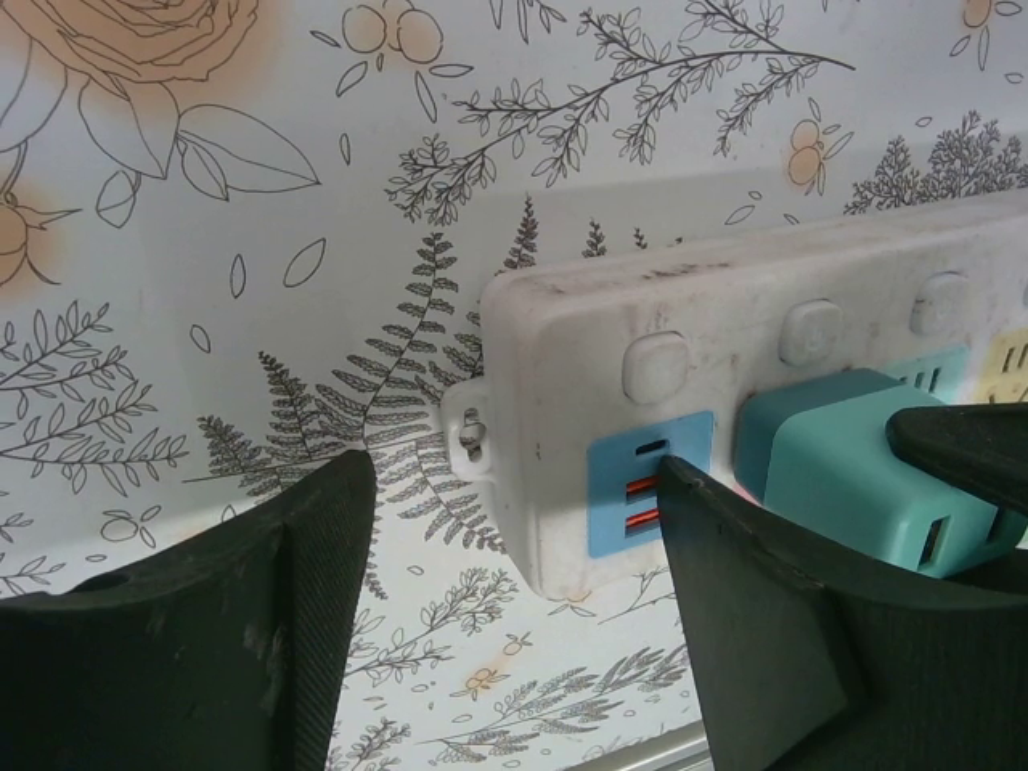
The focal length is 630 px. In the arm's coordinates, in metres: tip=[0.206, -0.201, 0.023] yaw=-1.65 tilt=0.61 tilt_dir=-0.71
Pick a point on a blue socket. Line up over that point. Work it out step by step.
Blue socket: pixel (643, 482)
Spot straight below the gripper: (513, 466)
Gap right in the image ≈ 0.028 m
Gap up in the image ≈ -0.004 m
Image right, in the arm's axes = (cos(yaw), sin(yaw)) = (cos(-1.65), sin(-1.65)) = (-0.079, -0.997)
Image up, in the arm's axes = (-sin(yaw), cos(yaw)) = (0.997, -0.079)
Move = gap right * image right + gap up * image up = 0.028 * (-0.079, -0.997) + (-0.004) * (0.997, -0.079) = (-0.006, -0.028) m
New position = tip + move = (0.206, -0.201) + (-0.006, -0.028) = (0.200, -0.229) m
Length of the move = sqrt((-0.006)^2 + (-0.028)^2) = 0.029 m
Lined up to begin with (within 0.02 m)? 0.029 >= 0.02, so no
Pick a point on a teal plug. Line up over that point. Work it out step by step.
Teal plug: pixel (844, 466)
Spot straight below the gripper: (513, 466)
Gap right in the image ≈ 0.053 m
Gap up in the image ≈ 0.012 m
Image right, in the arm's axes = (cos(yaw), sin(yaw)) = (cos(-1.65), sin(-1.65)) = (-0.079, -0.997)
Image up, in the arm's axes = (-sin(yaw), cos(yaw)) = (0.997, -0.079)
Move = gap right * image right + gap up * image up = 0.053 * (-0.079, -0.997) + 0.012 * (0.997, -0.079) = (0.008, -0.054) m
New position = tip + move = (0.206, -0.201) + (0.008, -0.054) = (0.214, -0.255) m
Length of the move = sqrt(0.008^2 + (-0.054)^2) = 0.055 m
Lined up to begin with (within 0.02 m)? 0.055 >= 0.02, so no
